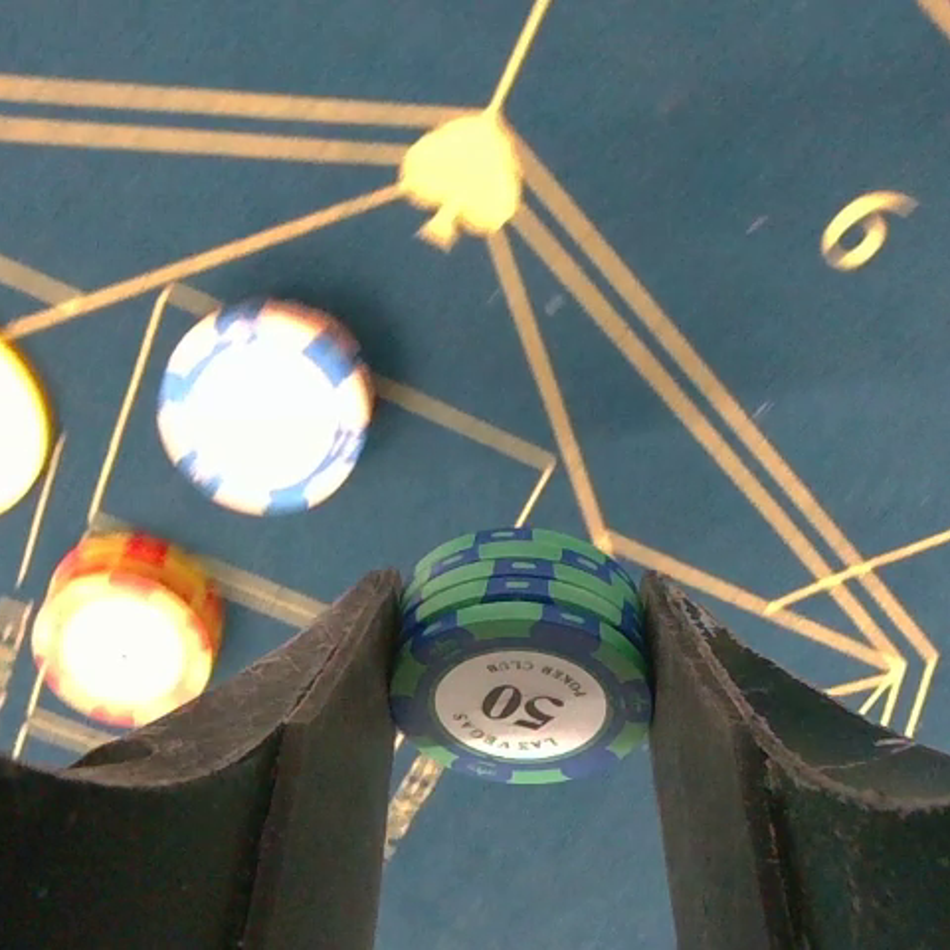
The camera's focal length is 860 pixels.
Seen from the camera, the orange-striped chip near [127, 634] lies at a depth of 7.6 inches.
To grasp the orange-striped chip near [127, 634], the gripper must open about 1.5 inches.
